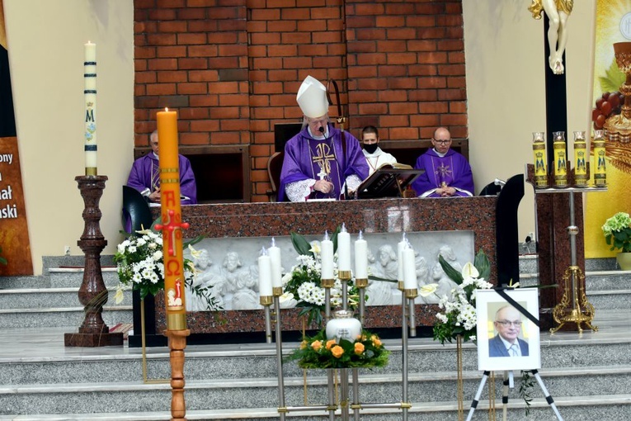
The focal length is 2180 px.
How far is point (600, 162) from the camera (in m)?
13.06
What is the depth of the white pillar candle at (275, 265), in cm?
848.4
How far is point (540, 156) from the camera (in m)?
13.05
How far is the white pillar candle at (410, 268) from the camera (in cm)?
845.3
